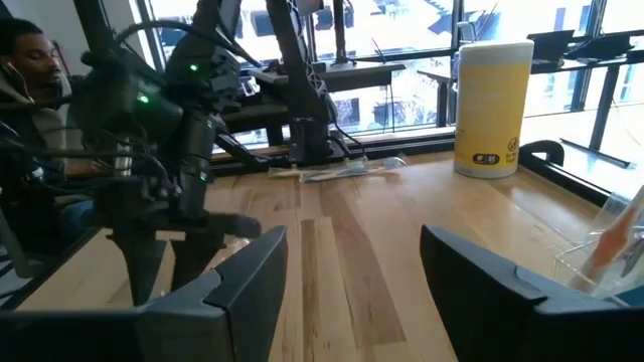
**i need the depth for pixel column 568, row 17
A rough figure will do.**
310 centimetres

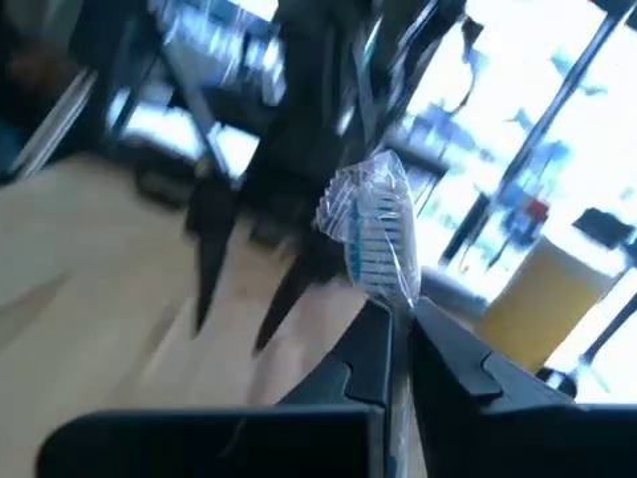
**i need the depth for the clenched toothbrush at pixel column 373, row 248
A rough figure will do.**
10 centimetres

